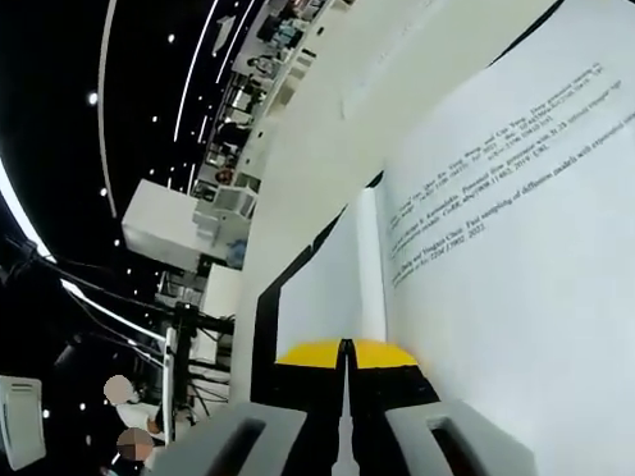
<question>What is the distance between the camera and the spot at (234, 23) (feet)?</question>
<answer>14.6</answer>
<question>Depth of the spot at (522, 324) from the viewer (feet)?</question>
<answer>0.2</answer>
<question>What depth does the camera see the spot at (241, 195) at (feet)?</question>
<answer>10.0</answer>
